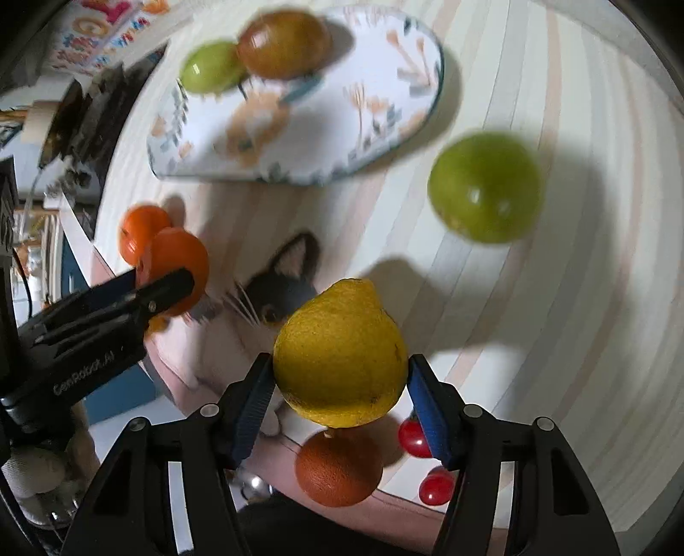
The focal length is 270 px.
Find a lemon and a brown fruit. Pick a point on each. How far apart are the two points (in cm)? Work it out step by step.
Lemon: at (340, 367), depth ~ 9.6 cm
Brown fruit: at (338, 466), depth ~ 12.2 cm
Gap in the image plane ~ 6.8 cm
Depth gap = 12.2 - 9.6 = 2.6 cm
Straight-line distance = sqrt(gap in the image plane**2 + depth gap**2) = sqrt(6.8**2 + 2.6**2) = 7.3 cm
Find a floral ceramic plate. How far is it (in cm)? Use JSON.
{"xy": [316, 128], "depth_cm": 14.7}
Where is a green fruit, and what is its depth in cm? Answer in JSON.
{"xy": [485, 188], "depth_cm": 8.7}
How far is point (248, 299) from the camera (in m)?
0.185
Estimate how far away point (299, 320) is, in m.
0.106
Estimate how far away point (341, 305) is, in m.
0.107
